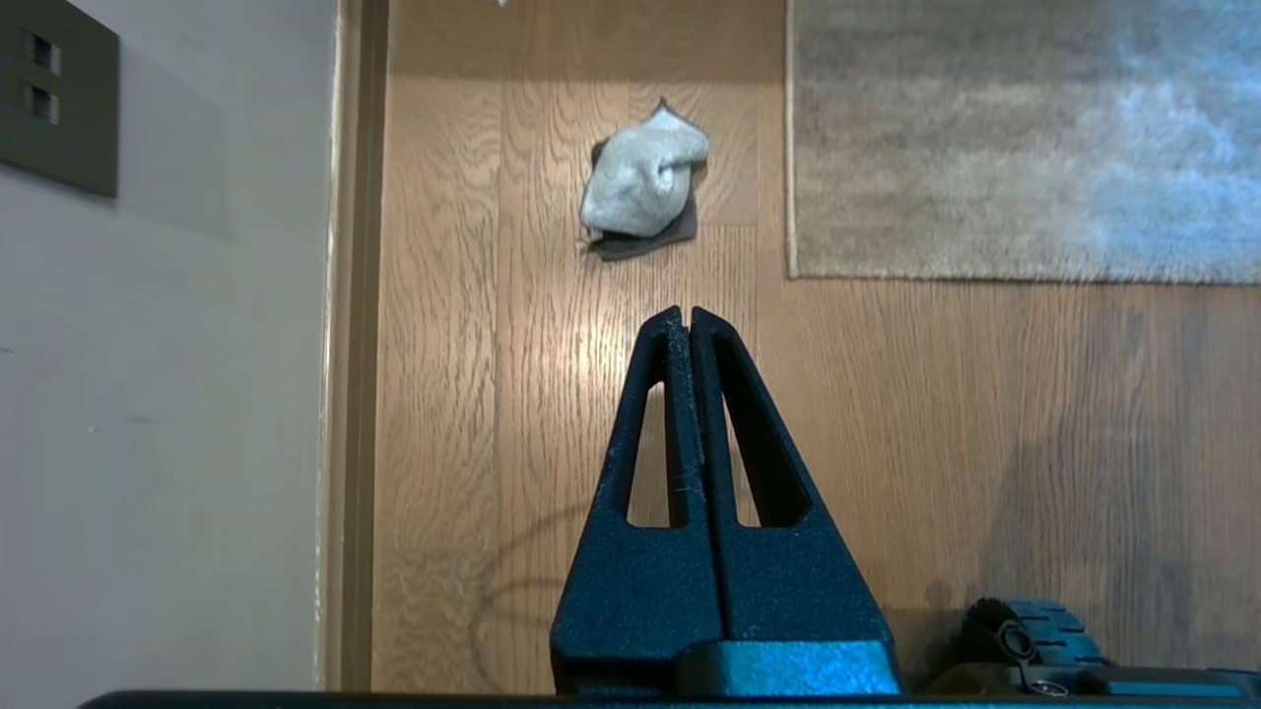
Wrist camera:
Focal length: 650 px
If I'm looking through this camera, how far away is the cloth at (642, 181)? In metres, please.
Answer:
Approx. 0.529 m.
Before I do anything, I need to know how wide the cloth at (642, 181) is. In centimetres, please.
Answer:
Approx. 9.3 cm.
